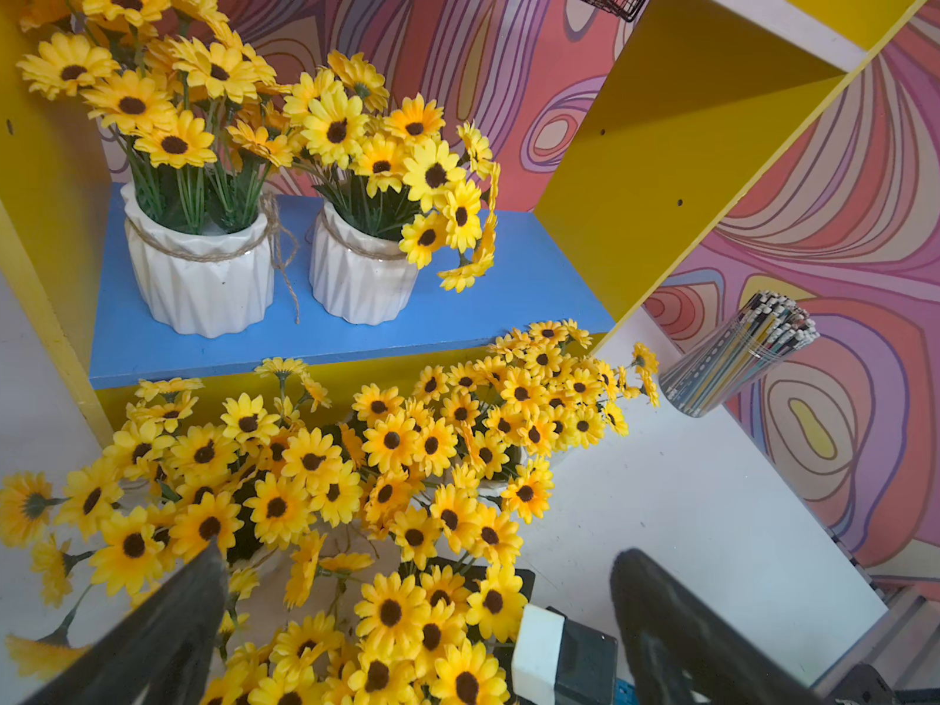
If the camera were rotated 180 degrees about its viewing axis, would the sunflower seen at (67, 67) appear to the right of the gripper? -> yes
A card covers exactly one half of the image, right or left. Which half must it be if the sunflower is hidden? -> left
